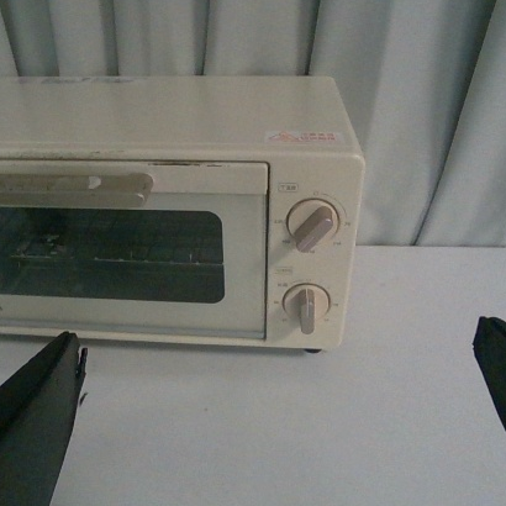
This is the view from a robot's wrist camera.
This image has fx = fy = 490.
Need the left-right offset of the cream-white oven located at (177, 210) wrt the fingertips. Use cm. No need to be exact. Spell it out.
Left: four centimetres.
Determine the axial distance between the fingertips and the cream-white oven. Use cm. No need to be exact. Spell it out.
Twenty-four centimetres.
